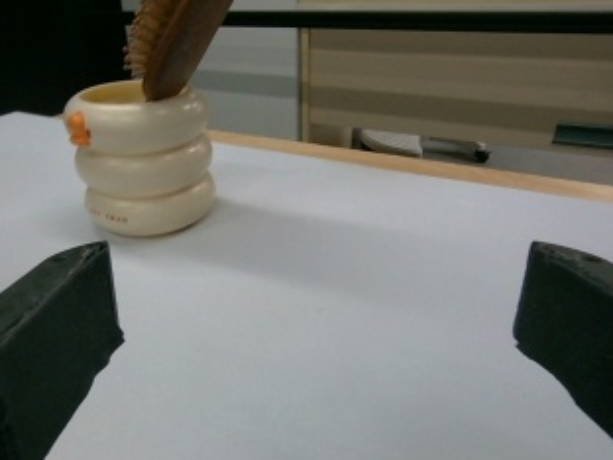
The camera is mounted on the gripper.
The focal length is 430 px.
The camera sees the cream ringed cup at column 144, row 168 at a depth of 28.5cm.
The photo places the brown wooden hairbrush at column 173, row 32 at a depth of 24.4cm.
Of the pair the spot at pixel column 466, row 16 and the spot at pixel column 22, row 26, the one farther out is the spot at pixel column 22, row 26.
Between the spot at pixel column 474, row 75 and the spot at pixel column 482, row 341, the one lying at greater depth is the spot at pixel column 474, row 75.
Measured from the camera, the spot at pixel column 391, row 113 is 145.2cm away.
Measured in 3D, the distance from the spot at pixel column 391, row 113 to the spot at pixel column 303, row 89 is 31.6cm.
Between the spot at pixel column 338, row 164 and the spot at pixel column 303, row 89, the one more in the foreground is the spot at pixel column 338, row 164.
